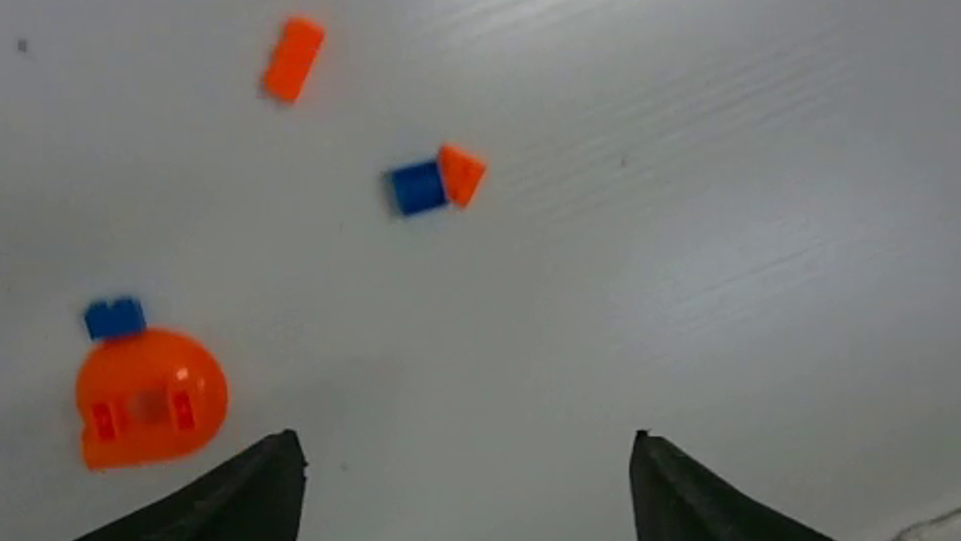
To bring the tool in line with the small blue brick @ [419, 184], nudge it left.
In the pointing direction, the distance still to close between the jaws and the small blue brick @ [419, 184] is 125 mm.
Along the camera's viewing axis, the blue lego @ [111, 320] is 248 mm out.
